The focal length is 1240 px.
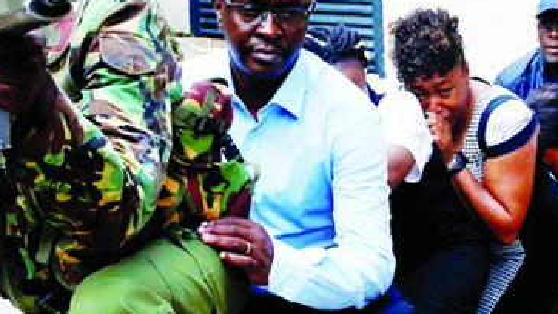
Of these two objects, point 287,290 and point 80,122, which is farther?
point 287,290

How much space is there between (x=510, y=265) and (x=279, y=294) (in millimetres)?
1071

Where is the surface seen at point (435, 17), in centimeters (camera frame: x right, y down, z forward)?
(47, -42, 370)

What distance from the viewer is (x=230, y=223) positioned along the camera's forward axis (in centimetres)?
276

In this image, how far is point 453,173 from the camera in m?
3.61

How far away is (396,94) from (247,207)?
0.95 metres

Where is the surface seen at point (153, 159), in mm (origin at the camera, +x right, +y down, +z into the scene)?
(-235, 4, 2373)

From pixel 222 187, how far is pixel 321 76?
544 millimetres

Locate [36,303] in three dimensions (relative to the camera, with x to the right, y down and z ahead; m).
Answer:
(-0.52, 0.31, 2.73)

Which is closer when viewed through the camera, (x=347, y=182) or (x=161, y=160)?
(x=161, y=160)

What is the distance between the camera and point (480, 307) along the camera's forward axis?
12.0ft

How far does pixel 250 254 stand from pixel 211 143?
0.88 feet

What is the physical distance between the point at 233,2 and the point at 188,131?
1.89 feet

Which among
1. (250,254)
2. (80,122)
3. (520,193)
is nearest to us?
(80,122)

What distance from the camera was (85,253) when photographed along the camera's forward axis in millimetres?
2589

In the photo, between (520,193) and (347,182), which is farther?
(520,193)

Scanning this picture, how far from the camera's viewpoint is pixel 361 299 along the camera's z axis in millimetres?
2970

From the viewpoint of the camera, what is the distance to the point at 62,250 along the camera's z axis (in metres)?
2.56

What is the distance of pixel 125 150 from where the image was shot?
230cm

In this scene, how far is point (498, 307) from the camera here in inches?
147

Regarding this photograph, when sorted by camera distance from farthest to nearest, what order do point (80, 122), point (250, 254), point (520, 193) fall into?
point (520, 193) > point (250, 254) > point (80, 122)

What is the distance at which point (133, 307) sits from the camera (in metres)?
2.52

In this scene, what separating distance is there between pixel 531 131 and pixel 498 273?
44 centimetres
